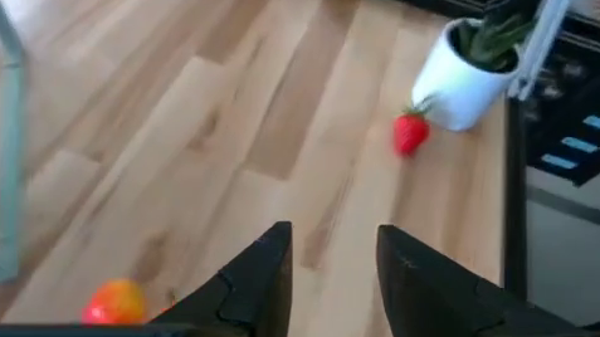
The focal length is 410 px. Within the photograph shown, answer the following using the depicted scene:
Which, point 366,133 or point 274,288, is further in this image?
point 366,133

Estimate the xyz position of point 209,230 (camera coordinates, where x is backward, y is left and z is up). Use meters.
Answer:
(-0.300, 0.067, -0.046)

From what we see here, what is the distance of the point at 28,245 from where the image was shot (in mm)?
271

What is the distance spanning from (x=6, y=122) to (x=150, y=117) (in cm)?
11.0

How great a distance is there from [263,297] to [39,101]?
354 mm

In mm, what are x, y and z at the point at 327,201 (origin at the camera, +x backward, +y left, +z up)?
(-330, -22, -27)

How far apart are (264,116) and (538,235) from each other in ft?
4.537

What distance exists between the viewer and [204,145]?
0.341 metres

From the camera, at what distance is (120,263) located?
275mm

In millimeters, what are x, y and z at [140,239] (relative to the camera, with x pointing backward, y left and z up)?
(-287, 114, -51)

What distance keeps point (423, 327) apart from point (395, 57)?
0.409 metres

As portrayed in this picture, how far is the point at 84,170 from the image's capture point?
31.0 centimetres

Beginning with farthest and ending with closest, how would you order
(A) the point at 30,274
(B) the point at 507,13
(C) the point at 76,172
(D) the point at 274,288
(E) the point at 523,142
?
1. (B) the point at 507,13
2. (E) the point at 523,142
3. (C) the point at 76,172
4. (A) the point at 30,274
5. (D) the point at 274,288

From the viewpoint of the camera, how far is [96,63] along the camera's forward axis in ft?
1.217

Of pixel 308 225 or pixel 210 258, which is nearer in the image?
pixel 210 258

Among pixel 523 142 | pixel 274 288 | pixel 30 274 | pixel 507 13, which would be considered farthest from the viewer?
pixel 507 13

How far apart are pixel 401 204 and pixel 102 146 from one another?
0.249 m

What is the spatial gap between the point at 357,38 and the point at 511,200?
0.232 meters

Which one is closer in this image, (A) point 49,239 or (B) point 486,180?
(A) point 49,239

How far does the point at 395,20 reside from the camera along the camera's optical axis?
0.484m

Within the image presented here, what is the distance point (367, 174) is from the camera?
353 millimetres

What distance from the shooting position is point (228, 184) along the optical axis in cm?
32.4

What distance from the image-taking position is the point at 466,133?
0.399m
